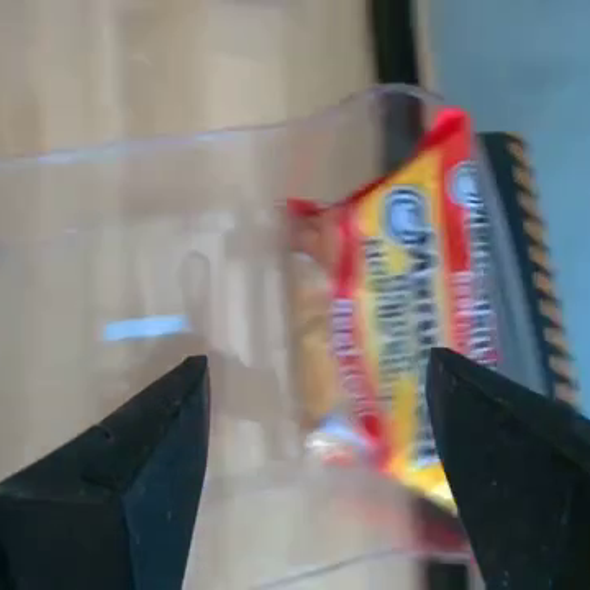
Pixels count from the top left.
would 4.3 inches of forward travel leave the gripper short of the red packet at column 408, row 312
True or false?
false
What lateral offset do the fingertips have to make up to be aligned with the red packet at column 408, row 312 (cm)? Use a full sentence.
The side offset from the fingertips to the red packet at column 408, row 312 works out to 4.3 centimetres right.
